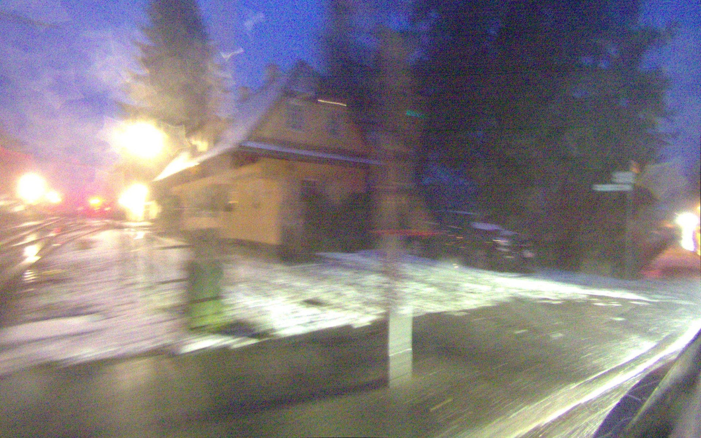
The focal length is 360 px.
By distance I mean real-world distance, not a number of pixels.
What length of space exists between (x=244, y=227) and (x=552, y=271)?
12839 mm

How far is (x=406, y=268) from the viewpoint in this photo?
9.60m

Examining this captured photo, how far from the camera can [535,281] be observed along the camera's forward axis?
8472mm

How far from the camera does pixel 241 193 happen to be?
17.6 m

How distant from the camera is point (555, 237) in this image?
1152 centimetres

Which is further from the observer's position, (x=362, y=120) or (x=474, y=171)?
(x=474, y=171)

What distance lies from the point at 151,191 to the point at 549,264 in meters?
45.8

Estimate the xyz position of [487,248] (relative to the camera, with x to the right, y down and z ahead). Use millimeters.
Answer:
(3972, 903, 10172)

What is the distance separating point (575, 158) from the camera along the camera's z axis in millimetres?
11600

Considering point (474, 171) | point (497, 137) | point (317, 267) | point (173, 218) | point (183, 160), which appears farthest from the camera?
point (173, 218)

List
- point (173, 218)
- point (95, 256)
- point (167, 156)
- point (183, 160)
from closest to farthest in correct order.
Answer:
point (95, 256) → point (183, 160) → point (173, 218) → point (167, 156)

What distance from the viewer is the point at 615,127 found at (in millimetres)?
12210

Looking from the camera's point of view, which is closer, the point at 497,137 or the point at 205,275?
the point at 205,275

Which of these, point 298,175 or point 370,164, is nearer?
point 298,175

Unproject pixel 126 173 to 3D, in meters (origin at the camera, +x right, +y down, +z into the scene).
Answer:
(-24.47, -4.44, 40.44)

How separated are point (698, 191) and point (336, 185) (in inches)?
3759

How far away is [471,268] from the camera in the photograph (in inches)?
391

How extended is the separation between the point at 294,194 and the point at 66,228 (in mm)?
9269

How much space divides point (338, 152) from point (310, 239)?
4795mm

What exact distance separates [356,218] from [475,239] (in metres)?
4.49

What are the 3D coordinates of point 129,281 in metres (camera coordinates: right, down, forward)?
(-4.45, 1.32, 7.45)

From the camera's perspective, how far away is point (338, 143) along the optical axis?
52.4ft

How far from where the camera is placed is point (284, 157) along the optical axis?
14.1 m
